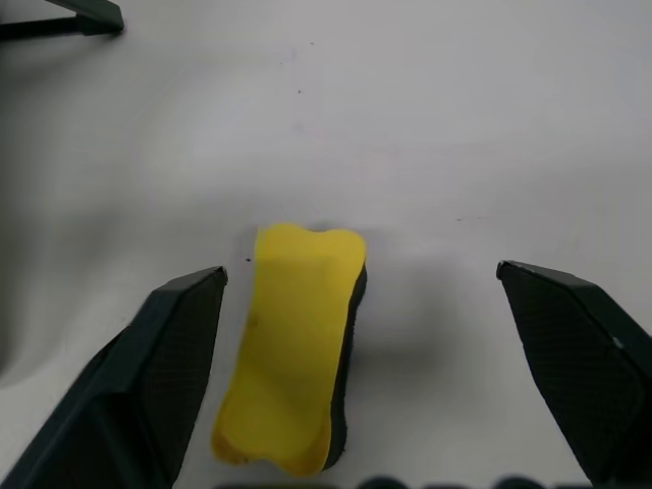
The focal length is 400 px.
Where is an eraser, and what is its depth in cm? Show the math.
Location: (293, 345)
Edge pixels: (270, 461), (301, 227)
Size in pixels = √((301 - 270)² + (461 - 227)²) = 236 px
Real size ≈ 6.3 cm
Depth = focal length × real size / size in pixels = 400 × 6.3 / 236 = 10.7 cm
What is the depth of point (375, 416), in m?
0.11
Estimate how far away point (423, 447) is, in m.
0.10
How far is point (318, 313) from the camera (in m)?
0.11
